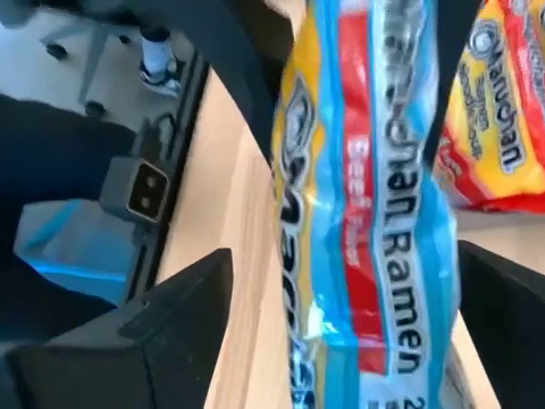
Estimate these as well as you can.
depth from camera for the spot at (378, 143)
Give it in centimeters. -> 6.4 cm
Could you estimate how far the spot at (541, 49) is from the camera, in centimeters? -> 19.9 cm
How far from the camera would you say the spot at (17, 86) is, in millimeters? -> 1480 mm
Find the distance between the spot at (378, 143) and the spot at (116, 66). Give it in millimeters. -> 1516 mm
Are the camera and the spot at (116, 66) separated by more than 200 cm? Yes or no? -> no
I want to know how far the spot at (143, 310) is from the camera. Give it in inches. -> 2.8 in
